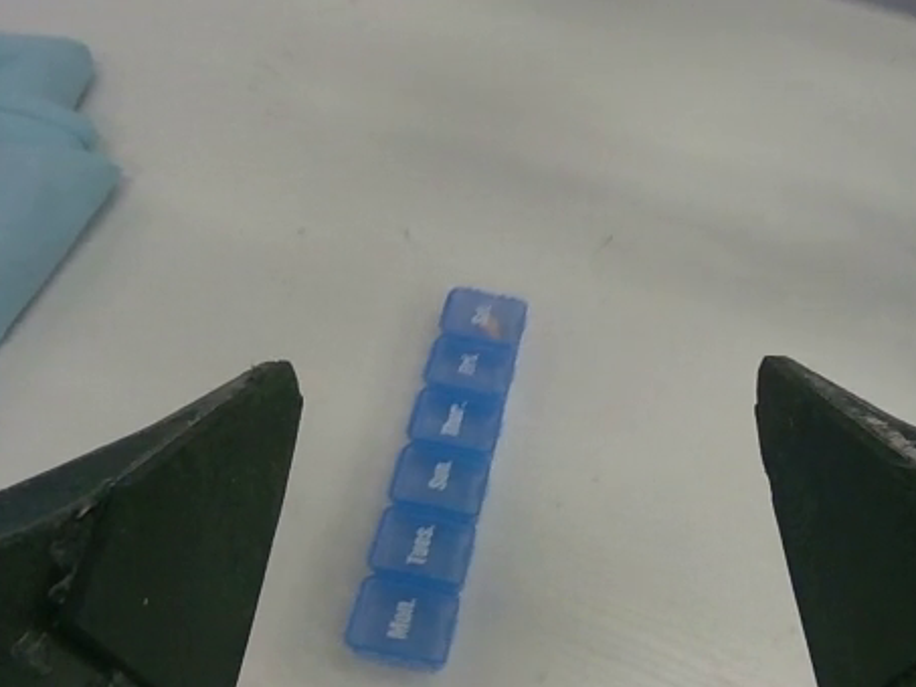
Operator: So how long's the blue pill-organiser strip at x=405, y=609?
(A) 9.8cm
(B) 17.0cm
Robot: (B) 17.0cm
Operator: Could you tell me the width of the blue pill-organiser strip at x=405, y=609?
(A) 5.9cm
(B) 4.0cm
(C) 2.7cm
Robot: (B) 4.0cm
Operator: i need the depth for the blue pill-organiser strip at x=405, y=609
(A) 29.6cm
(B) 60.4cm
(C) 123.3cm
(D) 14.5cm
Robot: (A) 29.6cm
